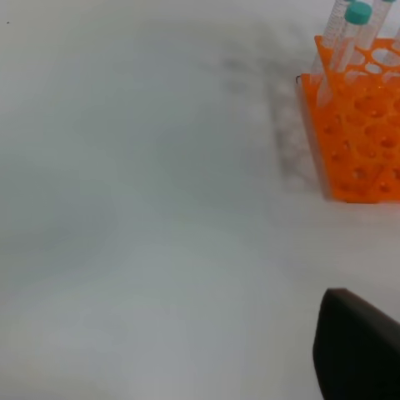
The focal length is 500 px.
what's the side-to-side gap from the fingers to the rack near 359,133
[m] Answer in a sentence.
For the fingers to line up with the rack near 359,133, the hand should shift 0.198 m to the right.
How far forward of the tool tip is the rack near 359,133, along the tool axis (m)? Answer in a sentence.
The rack near 359,133 lies ahead of the gripper tips, along the gripper axis, by 0.346 m.
